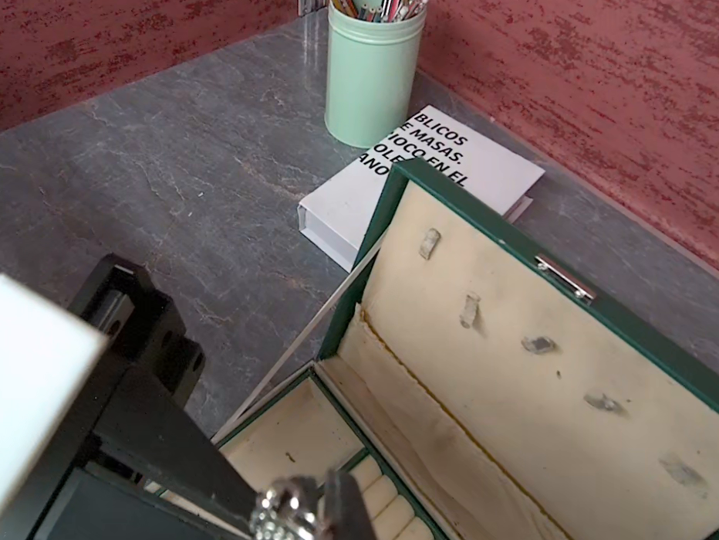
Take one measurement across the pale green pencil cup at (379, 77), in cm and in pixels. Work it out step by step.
True span ≈ 9.6 cm
Edges: (328, 74), (412, 79)
Apparent span = √((412 − 328)² + (79 − 74)²) = 84 px
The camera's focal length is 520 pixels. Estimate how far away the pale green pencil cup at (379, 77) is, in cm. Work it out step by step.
Depth = focal length × true span / apparent span = 520 × 9.6 / 84 = 59.4 cm
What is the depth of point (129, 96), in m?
0.70
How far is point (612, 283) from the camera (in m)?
0.52
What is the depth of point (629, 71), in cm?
54.4
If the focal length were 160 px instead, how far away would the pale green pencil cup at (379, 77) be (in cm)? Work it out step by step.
Depth = focal length × true span / apparent span = 160 × 9.6 / 84 = 18.3 cm
